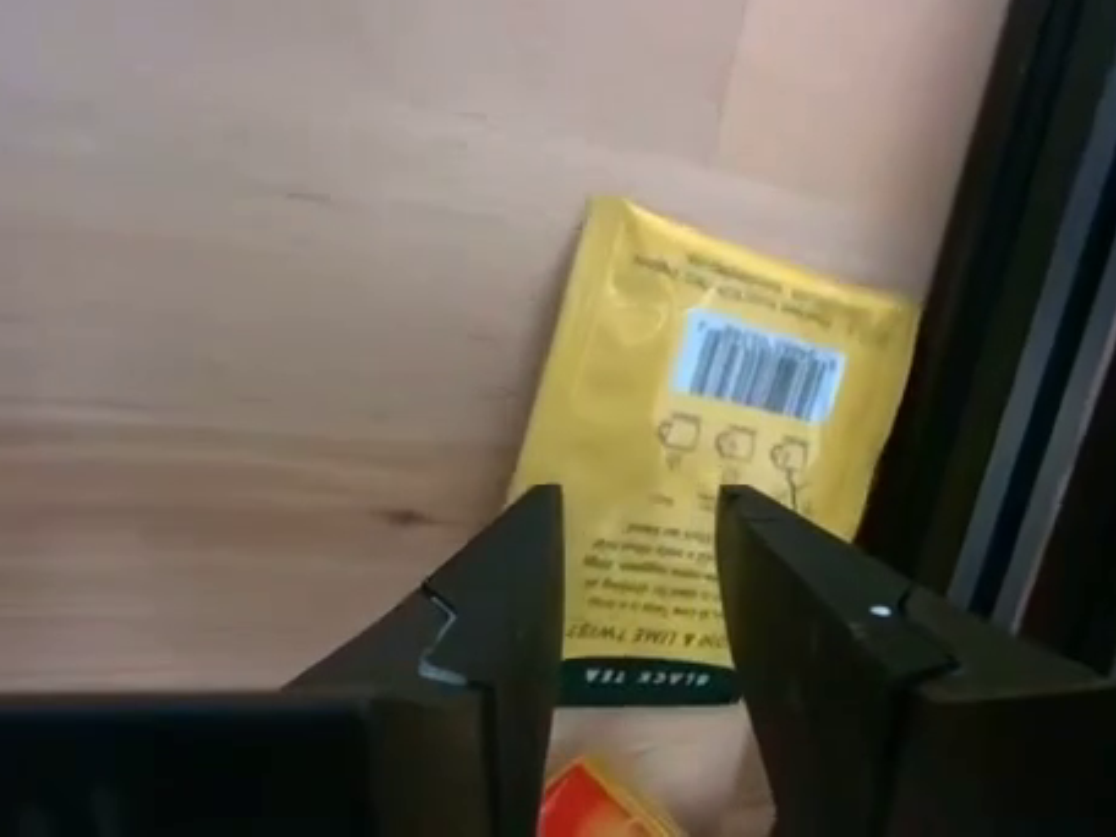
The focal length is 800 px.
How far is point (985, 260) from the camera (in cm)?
13.3
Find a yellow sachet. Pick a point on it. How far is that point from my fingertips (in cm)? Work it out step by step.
Where the fingertips would meet: at (655, 532), depth ≈ 10.9 cm
Yellow sachet: at (728, 360), depth ≈ 12.3 cm
Ahead = object depth − fingertip depth = 12.3 − 10.9 = 1.4 cm
Right of the fingertips ≈ 1.3 cm
Down from the fingertips ≈ -2.4 cm
Distance = √(ahead² + right² + down²) = √(1.4² + 1.3² + (-2.4)²) = 3.1 cm
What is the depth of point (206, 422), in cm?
9.9
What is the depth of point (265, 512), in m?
0.105
